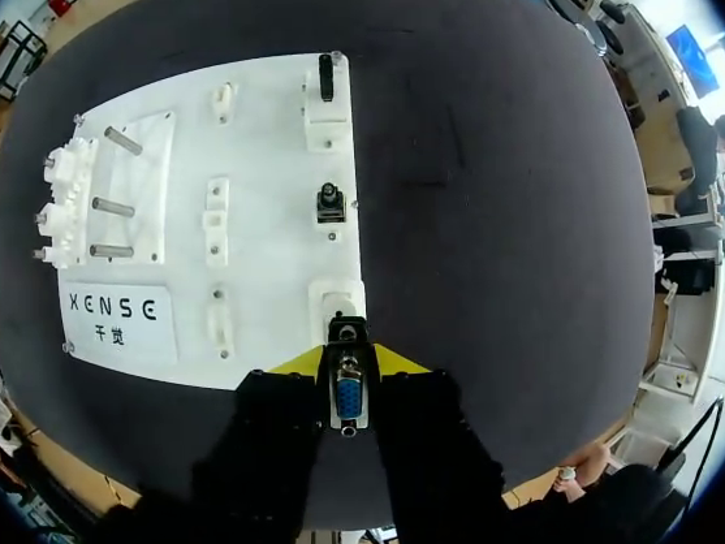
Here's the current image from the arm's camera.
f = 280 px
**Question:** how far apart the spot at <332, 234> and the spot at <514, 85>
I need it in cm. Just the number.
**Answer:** 23.8

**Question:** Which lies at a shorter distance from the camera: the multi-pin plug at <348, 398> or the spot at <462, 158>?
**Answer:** multi-pin plug at <348, 398>

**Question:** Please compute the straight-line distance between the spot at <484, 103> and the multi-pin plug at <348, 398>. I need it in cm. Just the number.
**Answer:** 24.8

